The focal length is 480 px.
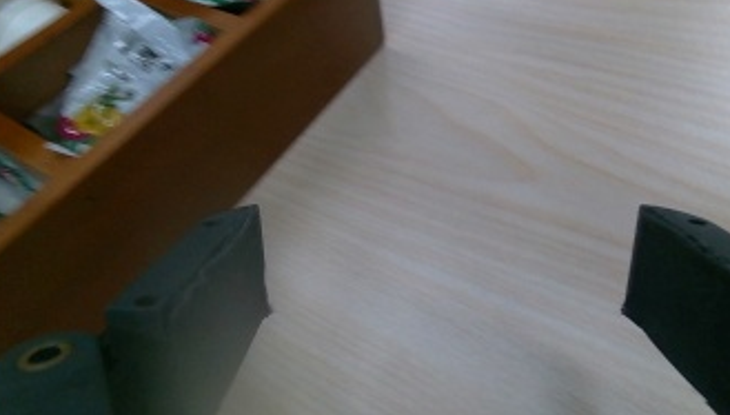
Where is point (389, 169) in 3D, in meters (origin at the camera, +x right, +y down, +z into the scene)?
(0.009, -0.014, 0.175)

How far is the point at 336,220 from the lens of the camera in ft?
0.548

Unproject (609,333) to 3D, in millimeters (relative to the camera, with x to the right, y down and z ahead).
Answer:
(69, 36, 130)

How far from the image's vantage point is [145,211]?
0.144 m

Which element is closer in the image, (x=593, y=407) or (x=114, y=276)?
(x=593, y=407)

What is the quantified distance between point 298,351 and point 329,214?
1.88 inches

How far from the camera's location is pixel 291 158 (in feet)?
0.611

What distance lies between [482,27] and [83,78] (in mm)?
158

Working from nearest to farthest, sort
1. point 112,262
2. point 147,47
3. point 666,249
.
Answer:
point 666,249, point 112,262, point 147,47

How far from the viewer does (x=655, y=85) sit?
0.579ft

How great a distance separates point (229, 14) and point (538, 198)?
0.116 m

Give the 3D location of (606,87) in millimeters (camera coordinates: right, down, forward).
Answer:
(94, -47, 180)

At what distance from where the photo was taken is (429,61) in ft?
0.671

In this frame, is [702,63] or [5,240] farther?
[702,63]

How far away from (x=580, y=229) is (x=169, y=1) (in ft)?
0.506

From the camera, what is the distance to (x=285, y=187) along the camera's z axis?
0.588ft

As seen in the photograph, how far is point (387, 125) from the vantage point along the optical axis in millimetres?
188

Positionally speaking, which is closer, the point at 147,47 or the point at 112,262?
the point at 112,262

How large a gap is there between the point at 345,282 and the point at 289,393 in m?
0.036

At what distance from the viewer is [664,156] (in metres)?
0.158

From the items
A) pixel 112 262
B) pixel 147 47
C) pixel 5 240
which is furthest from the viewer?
pixel 147 47

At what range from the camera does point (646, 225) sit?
83 mm

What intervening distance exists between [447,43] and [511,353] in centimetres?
13.7
